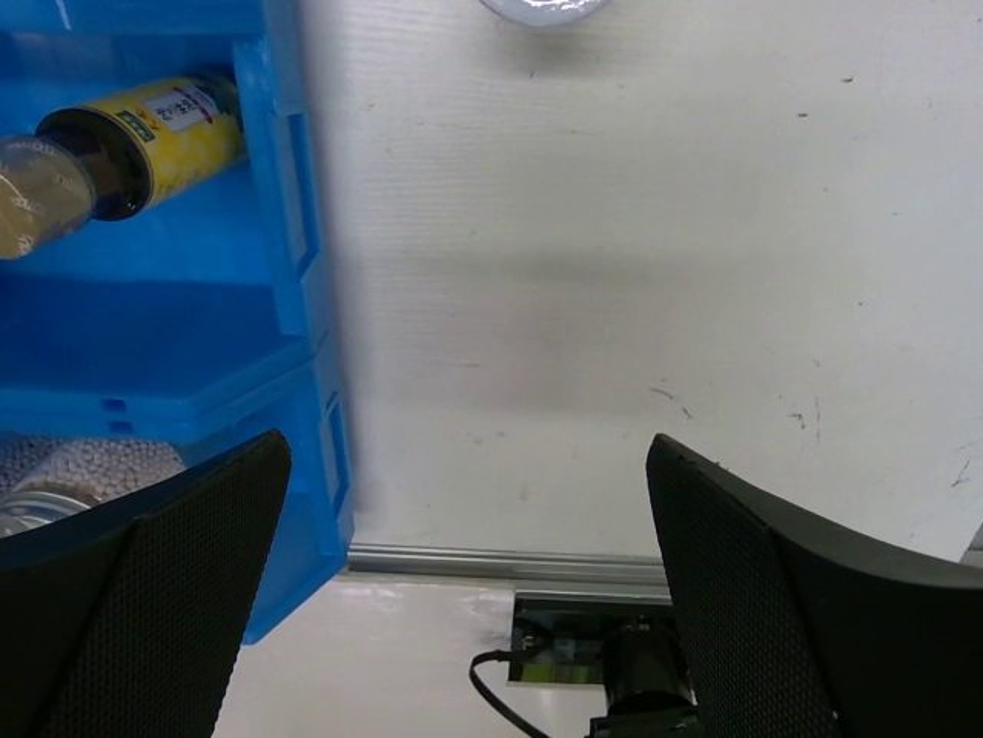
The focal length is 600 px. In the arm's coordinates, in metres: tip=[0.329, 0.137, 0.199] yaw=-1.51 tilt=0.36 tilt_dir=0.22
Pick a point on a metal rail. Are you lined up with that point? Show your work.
Metal rail: pixel (461, 561)
Where the gripper would land: (502, 225)
Offset right in the image ≈ -0.027 m
Offset up in the image ≈ -0.256 m
Image right, in the arm's axes = (cos(yaw), sin(yaw)) = (cos(-1.51), sin(-1.51)) = (0.061, -0.998)
Image up, in the arm's axes = (-sin(yaw), cos(yaw)) = (0.998, 0.061)
Move = offset right * image right + offset up * image up = -0.027 * (0.061, -0.998) + (-0.256) * (0.998, 0.061) = (-0.257, 0.011) m
Target = tip + move = (0.329, 0.137) + (-0.257, 0.011) = (0.072, 0.148) m
Distance to move = sqrt((-0.257)^2 + 0.011^2) = 0.257 m
Lined up (within 0.02 m)? 0.257 >= 0.02, so no
